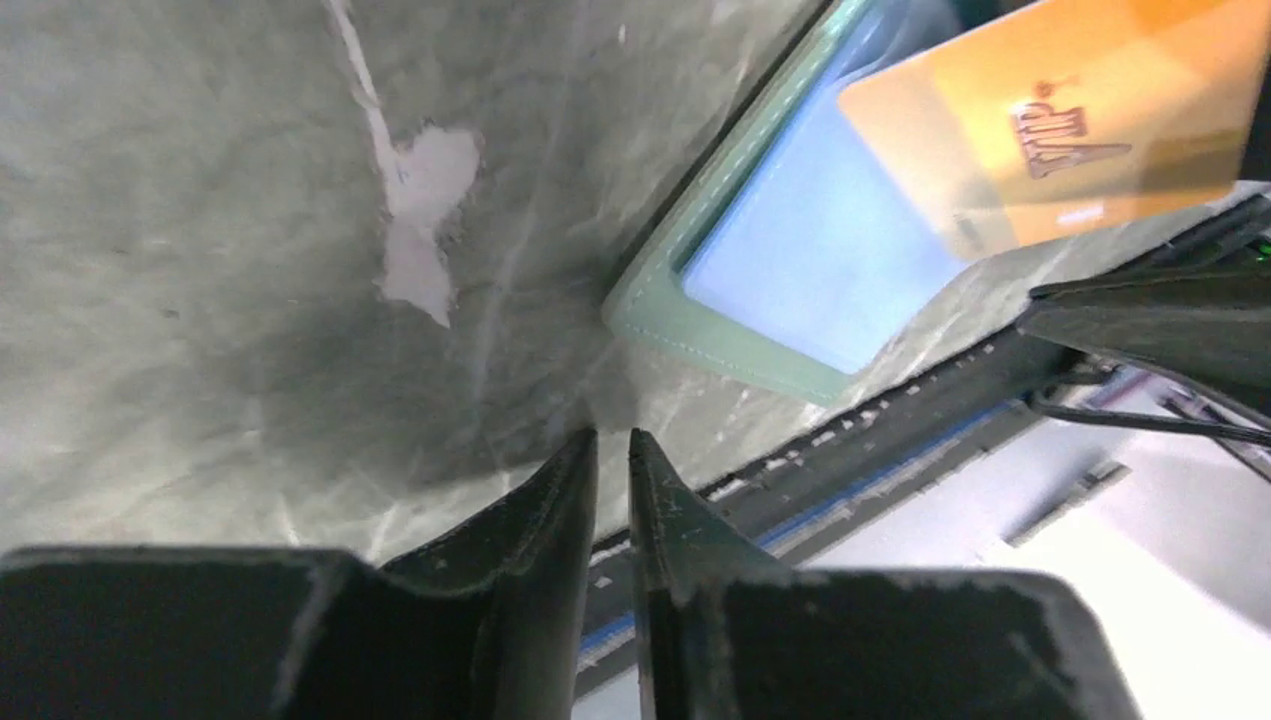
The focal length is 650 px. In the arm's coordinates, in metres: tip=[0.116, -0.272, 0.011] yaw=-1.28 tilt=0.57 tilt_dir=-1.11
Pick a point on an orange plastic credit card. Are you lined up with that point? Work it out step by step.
Orange plastic credit card: at (1057, 128)
Where the gripper would land: (602, 432)
Gap right in the image ≈ 0.078 m
Gap up in the image ≈ 0.068 m
Image right, in the arm's axes = (cos(yaw), sin(yaw)) = (cos(-1.28), sin(-1.28)) = (0.287, -0.958)
Image up, in the arm's axes = (-sin(yaw), cos(yaw)) = (0.958, 0.287)
Move = gap right × image right + gap up × image up = 0.078 × (0.287, -0.958) + 0.068 × (0.958, 0.287) = (0.088, -0.055) m
Target = tip + move = (0.116, -0.272) + (0.088, -0.055) = (0.204, -0.327) m
Distance to move = √(0.088² + (-0.055)²) = 0.104 m
Lined up (within 0.02 m)? 0.104 ≥ 0.02, so no
